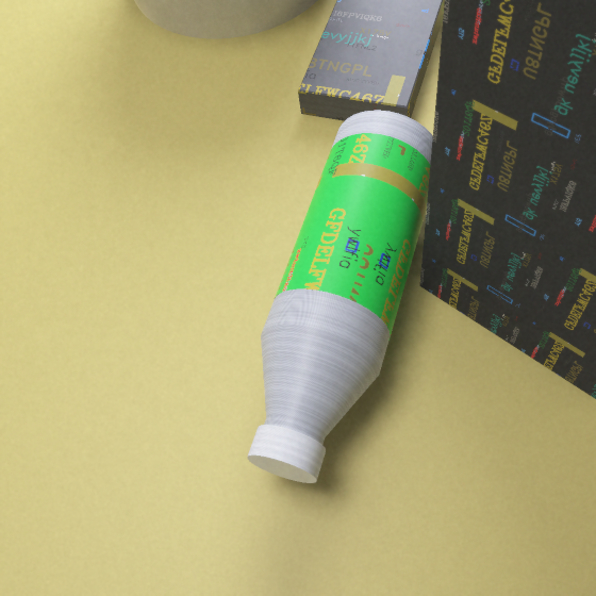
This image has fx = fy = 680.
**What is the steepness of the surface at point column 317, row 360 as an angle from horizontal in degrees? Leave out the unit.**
26

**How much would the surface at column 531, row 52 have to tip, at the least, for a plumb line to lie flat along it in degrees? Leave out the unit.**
0

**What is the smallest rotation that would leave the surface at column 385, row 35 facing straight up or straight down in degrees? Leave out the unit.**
0

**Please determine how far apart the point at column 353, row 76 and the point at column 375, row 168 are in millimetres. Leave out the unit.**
104

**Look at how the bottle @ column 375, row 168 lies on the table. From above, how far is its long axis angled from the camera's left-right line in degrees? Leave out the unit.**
72

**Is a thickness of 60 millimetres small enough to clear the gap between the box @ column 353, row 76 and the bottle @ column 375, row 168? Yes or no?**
no

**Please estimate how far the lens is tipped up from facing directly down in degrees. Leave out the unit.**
30

